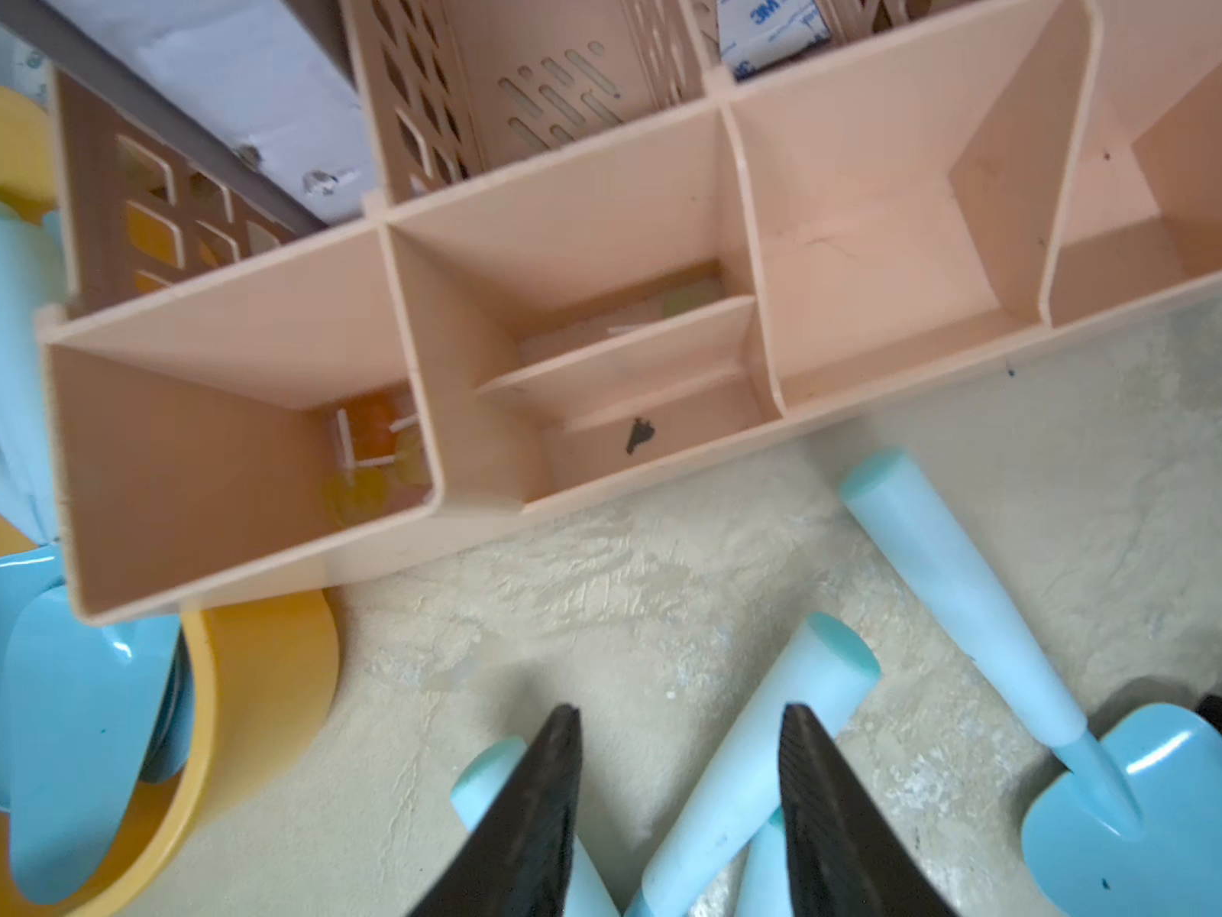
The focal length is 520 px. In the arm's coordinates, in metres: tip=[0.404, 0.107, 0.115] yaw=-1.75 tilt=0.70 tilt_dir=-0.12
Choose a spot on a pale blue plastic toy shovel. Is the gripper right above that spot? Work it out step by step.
Pale blue plastic toy shovel: pixel (1154, 832)
Going straight down, the gripper lands at: (695, 669)
Offset right in the picture ≈ 0.154 m
Offset up in the picture ≈ -0.045 m
Picture right, in the arm's axes = (cos(yaw), sin(yaw)) = (cos(-1.75), sin(-1.75)) = (-0.178, -0.984)
Picture up, in the arm's axes = (-sin(yaw), cos(yaw)) = (0.984, -0.178)
Move = offset right × picture right + offset up × picture up = 0.154 × (-0.178, -0.984) + (-0.045) × (0.984, -0.178) = (-0.072, -0.144) m
New position = tip + move = (0.404, 0.107) + (-0.072, -0.144) = (0.332, -0.037) m
Length of the move = √((-0.072)² + (-0.144)²) = 0.161 m
Lined up (within 0.02 m)? 0.161 ≥ 0.02, so no
